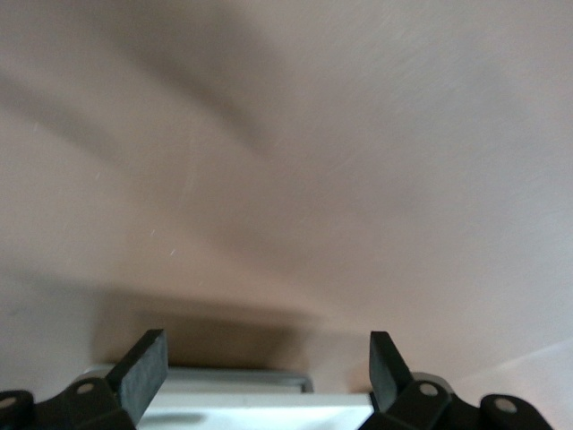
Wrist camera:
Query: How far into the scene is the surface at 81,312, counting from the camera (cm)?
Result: The surface at 81,312 sits about 33.2 centimeters away.
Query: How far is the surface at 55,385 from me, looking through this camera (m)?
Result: Depth: 0.445 meters.
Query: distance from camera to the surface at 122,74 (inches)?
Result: Around 7.1 inches.
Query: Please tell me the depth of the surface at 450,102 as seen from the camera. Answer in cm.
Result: It's 20.5 centimeters away.
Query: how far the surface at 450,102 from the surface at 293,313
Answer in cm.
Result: That's roughly 24.9 centimeters.
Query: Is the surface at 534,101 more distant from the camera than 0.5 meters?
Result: no
